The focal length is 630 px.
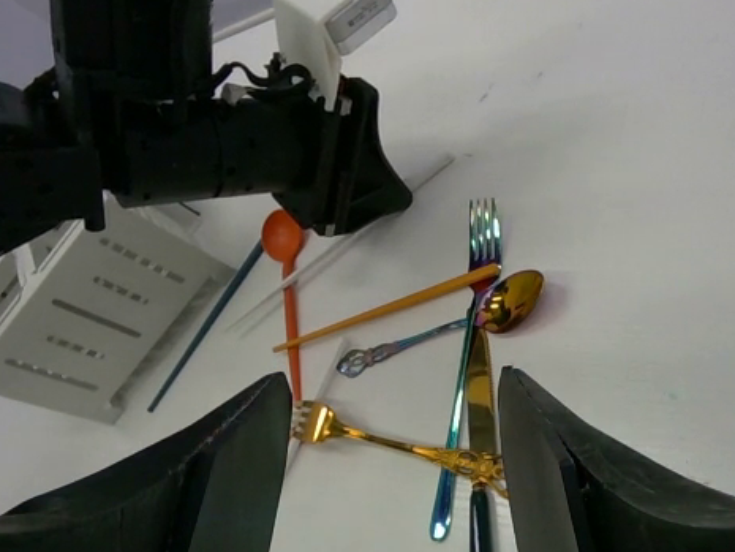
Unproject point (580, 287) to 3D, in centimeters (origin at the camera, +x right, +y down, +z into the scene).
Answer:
(12.4, 0.6, 35.5)

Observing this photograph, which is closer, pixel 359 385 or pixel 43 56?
pixel 359 385

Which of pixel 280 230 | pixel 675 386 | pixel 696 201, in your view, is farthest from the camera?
pixel 280 230

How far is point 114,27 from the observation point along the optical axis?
0.278 meters

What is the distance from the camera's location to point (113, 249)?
0.500 metres

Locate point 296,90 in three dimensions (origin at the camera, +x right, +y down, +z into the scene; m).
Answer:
(-0.038, -0.100, 0.348)

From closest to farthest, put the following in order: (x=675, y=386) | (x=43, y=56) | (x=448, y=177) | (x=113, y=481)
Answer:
(x=113, y=481) < (x=675, y=386) < (x=448, y=177) < (x=43, y=56)

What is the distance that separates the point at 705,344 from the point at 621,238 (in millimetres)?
80

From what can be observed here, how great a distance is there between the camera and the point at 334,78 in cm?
34.2

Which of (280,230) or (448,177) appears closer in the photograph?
(448,177)

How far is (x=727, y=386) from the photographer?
28.5 cm

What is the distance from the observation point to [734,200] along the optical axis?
321 millimetres

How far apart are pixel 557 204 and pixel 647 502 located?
0.341 metres

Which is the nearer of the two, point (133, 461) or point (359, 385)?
point (133, 461)

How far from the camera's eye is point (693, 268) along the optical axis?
12.58 inches

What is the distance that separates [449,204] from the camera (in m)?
0.445

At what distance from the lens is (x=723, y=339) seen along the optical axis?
0.295 meters

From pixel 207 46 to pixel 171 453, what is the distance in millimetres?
257

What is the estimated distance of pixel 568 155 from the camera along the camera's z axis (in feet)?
1.313

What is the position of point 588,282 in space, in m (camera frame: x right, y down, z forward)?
(0.128, 0.004, 0.353)

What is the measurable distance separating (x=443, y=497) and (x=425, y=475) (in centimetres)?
2.0

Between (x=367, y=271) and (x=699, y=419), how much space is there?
251 mm

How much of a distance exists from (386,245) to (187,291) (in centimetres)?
19.3
